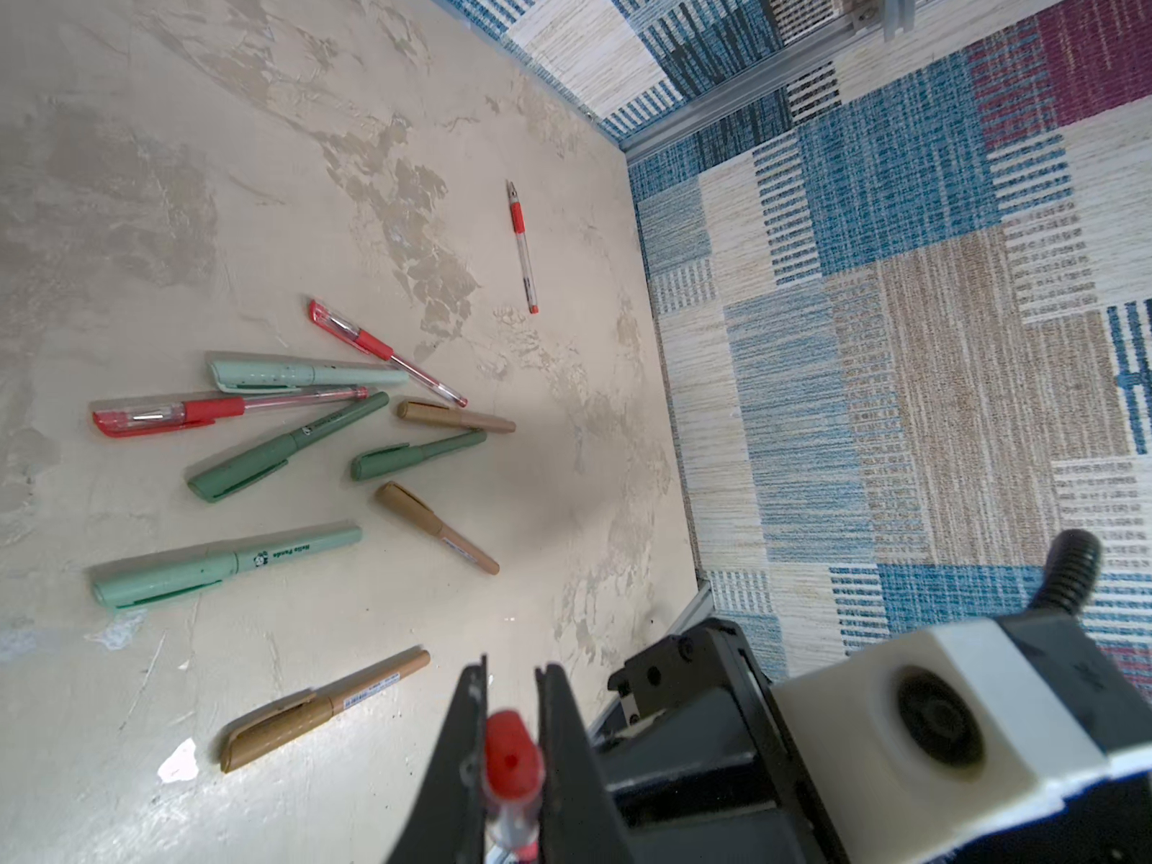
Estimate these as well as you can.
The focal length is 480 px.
<question>Tell me how far it is between the dark green pen at pixel 261,460 and the red pen at pixel 333,322. In cm, please.</question>
<answer>10.2 centimetres</answer>
<question>How long would the red cap at pixel 510,751 be if I held it up to a ruler in cm?</question>
<answer>1.3 centimetres</answer>
<question>Which lies at the greater depth: the dark green pen at pixel 261,460 or the red pen at pixel 333,322?</question>
<answer>The red pen</answer>
